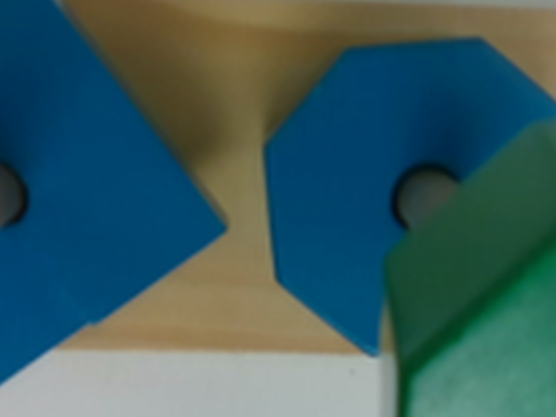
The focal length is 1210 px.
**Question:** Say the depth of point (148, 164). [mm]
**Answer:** About 253 mm.

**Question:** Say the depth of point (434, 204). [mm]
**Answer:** About 240 mm.

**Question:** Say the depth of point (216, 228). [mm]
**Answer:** About 255 mm.

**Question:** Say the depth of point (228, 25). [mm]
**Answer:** About 289 mm.

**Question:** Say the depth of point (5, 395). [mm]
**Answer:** About 321 mm.

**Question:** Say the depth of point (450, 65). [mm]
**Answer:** About 261 mm.

